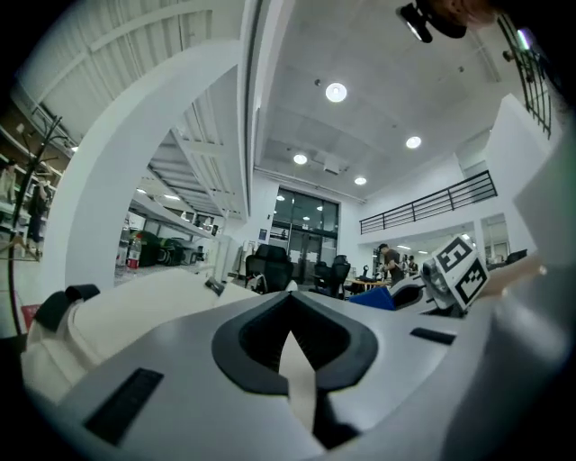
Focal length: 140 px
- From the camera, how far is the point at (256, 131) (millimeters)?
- 3991 millimeters.
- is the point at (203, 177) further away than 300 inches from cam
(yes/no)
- No.
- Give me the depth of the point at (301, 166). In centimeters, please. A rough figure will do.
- 646 centimeters.
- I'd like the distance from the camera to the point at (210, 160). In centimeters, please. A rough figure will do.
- 240 centimeters.
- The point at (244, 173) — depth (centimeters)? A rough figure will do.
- 260 centimeters.
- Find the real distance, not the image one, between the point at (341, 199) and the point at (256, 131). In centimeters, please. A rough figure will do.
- 535 centimeters.
